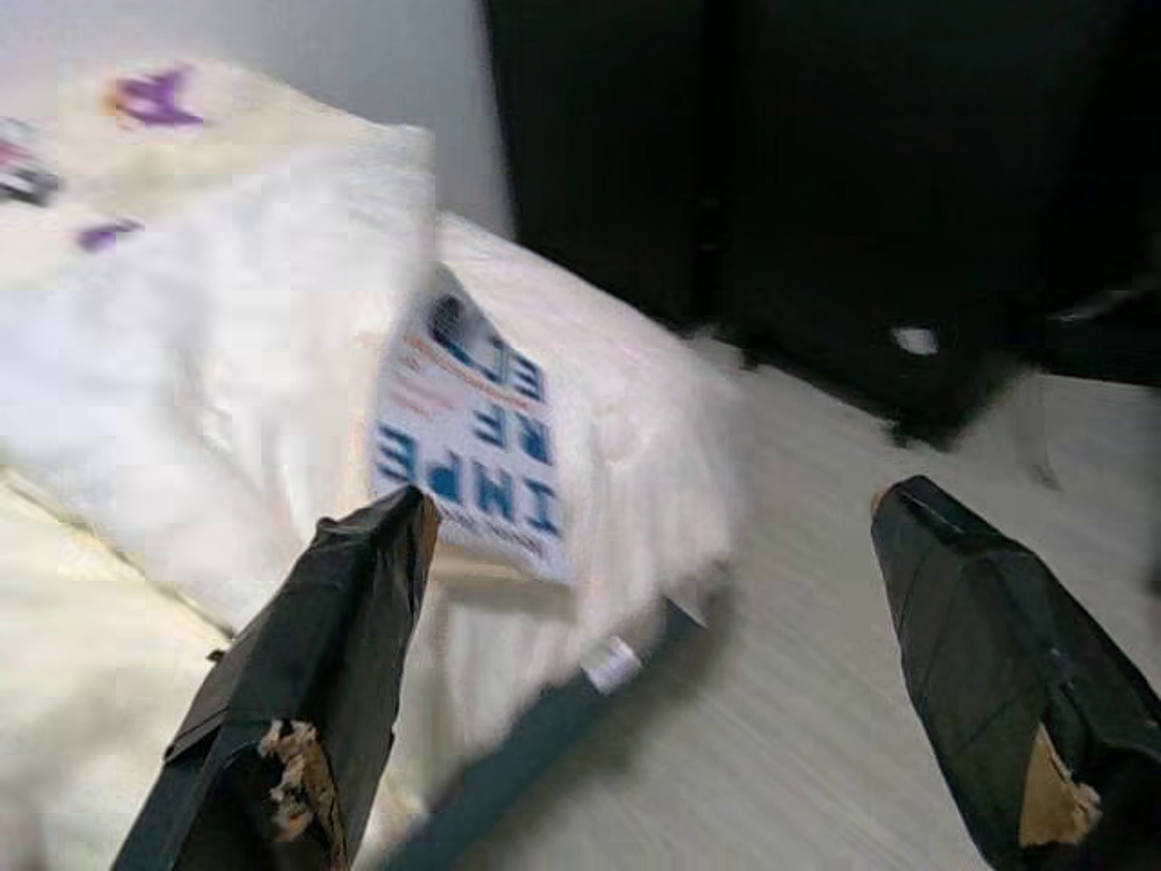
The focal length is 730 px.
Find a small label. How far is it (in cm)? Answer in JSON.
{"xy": [614, 663], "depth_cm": 51.0}
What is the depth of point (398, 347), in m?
0.450
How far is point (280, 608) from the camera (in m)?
0.073
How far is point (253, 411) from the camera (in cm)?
46.5
